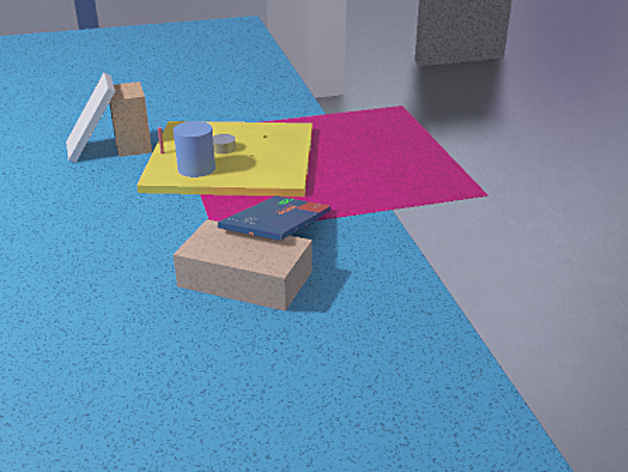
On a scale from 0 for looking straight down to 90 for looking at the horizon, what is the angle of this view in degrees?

59

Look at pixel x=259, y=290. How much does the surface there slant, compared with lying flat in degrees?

90

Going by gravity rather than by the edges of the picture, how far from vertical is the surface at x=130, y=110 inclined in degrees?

0

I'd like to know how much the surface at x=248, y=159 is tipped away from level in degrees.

0

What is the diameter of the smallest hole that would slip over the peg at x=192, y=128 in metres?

0.046

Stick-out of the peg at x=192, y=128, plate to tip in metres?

0.053

